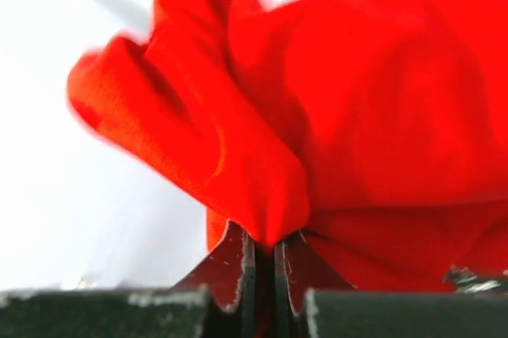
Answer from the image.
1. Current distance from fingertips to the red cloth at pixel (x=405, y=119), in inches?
2.5 inches in a straight line.
